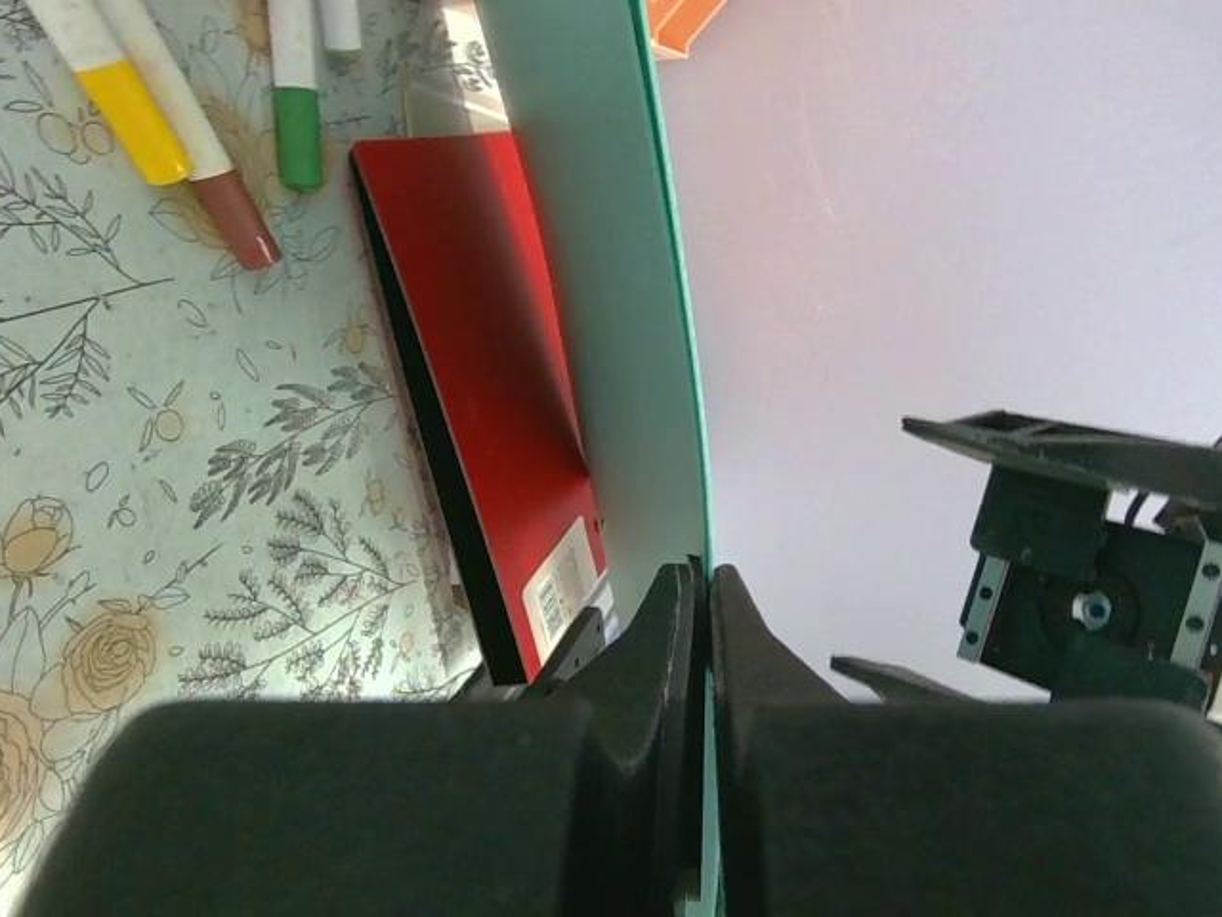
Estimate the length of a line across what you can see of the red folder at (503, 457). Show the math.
Physical size ≈ 23.5 cm
Endpoints: (431, 138), (548, 652)
Size in the image = √((548 − 431)² + (652 − 138)²) = 527 px
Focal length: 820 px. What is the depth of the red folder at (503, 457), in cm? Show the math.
Distance = focal length × physical size / size in the image = 820 × 23.5 / 527 = 36.6 cm
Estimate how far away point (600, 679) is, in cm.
8.9
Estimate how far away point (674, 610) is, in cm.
11.4
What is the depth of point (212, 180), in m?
0.234
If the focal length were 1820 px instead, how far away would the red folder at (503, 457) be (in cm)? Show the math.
Distance = focal length × physical size / size in the image = 1820 × 23.5 / 527 = 81.2 cm
